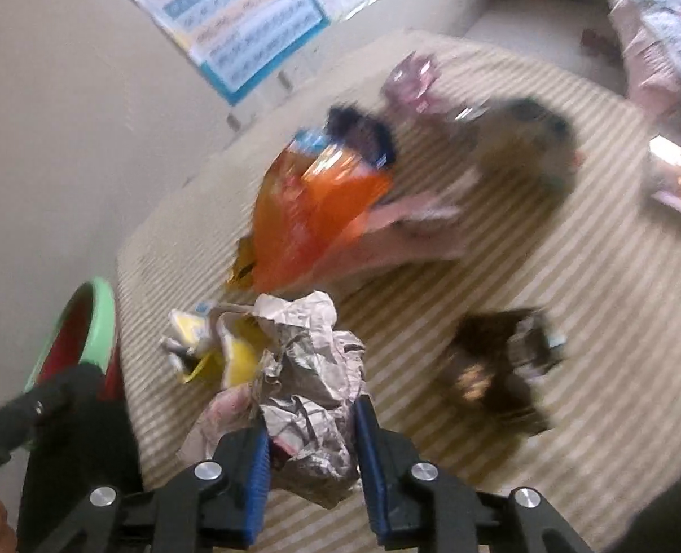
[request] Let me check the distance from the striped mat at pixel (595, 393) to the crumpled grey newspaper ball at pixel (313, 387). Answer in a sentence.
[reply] A straight line from the striped mat at pixel (595, 393) to the crumpled grey newspaper ball at pixel (313, 387) would be 14.6 cm long.
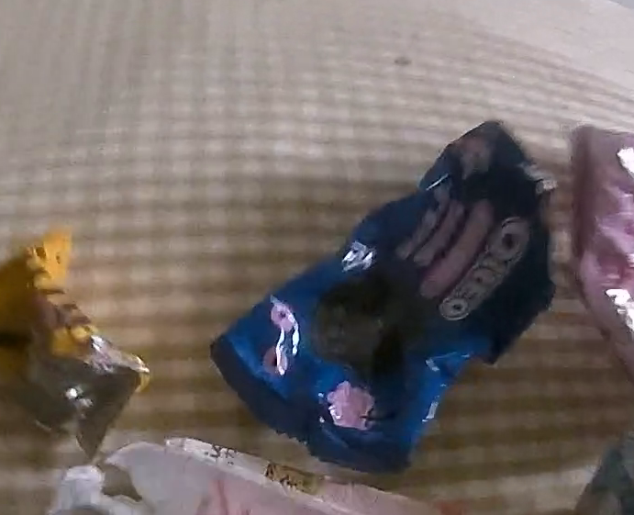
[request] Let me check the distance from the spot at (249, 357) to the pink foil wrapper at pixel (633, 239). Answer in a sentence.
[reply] A straight line from the spot at (249, 357) to the pink foil wrapper at pixel (633, 239) would be 12.9 cm long.
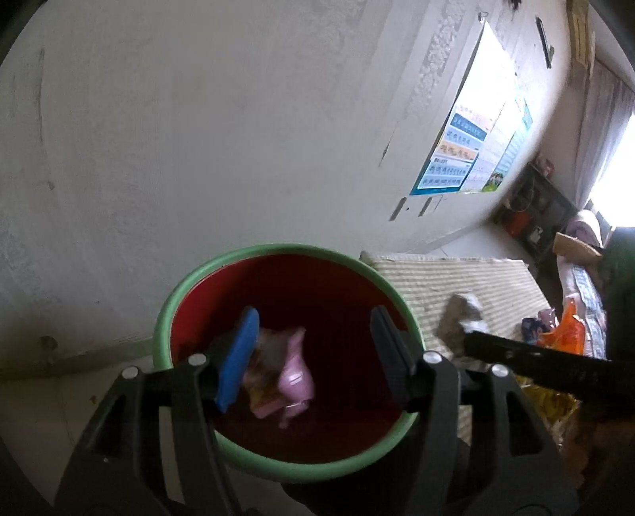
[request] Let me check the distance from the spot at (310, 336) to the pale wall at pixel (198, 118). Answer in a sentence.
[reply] A straight line from the spot at (310, 336) to the pale wall at pixel (198, 118) would be 32.9 cm long.
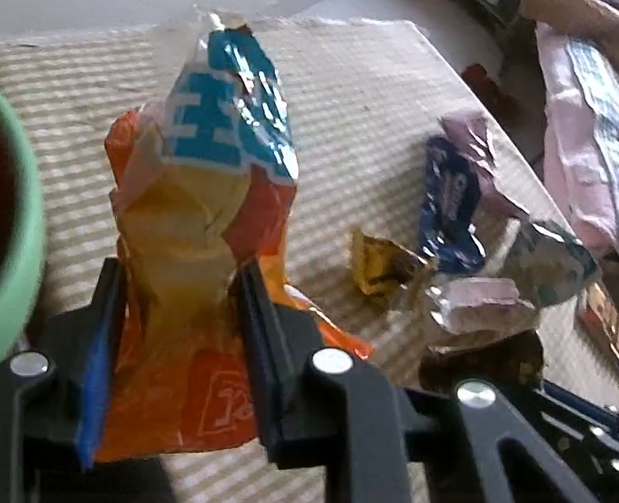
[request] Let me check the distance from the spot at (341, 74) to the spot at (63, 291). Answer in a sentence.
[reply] A straight line from the spot at (341, 74) to the spot at (63, 291) would be 33.1 cm long.
